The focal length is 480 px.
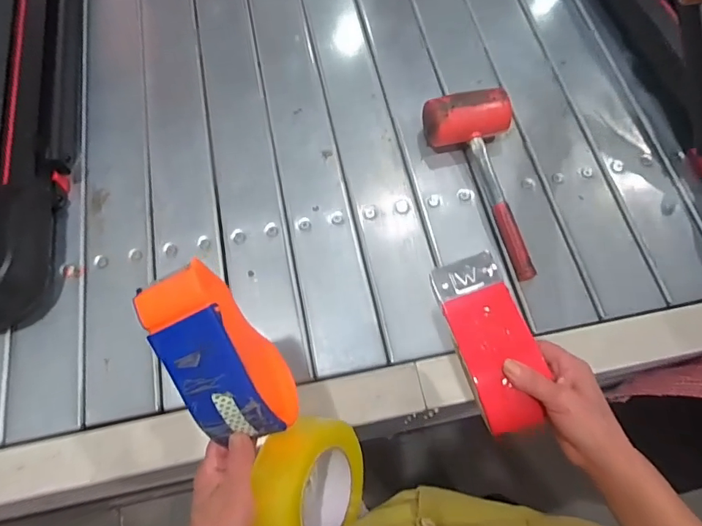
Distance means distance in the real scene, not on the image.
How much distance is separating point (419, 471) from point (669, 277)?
82.4 centimetres

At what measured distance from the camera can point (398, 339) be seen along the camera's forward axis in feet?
2.141

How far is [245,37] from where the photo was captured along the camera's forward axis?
34.92 inches

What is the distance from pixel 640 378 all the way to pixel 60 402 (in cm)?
87.9

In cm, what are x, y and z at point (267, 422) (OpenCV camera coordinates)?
(-6.2, 11.9, 35.5)

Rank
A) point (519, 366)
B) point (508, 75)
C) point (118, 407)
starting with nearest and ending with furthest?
point (519, 366), point (118, 407), point (508, 75)

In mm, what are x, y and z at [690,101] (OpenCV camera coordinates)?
(523, -249, 743)

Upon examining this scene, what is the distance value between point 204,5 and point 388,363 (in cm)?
77.1

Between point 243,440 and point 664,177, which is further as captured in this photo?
point 664,177

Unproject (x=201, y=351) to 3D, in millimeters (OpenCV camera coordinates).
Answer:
(-110, 65, 349)

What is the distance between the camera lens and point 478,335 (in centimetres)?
45.8

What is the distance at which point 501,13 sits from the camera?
91.1 cm

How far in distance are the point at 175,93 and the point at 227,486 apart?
687 mm

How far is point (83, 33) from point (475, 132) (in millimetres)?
754

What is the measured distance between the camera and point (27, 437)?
0.607 m

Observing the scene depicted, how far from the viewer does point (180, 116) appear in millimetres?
802

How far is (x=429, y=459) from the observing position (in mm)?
1263

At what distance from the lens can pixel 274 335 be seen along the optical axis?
2.140ft

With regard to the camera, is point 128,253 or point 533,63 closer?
point 128,253

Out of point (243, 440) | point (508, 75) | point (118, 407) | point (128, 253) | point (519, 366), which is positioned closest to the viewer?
point (243, 440)

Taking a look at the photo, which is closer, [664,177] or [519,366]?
[519,366]

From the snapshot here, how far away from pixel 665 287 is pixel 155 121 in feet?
2.731

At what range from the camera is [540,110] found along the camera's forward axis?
80.8 centimetres
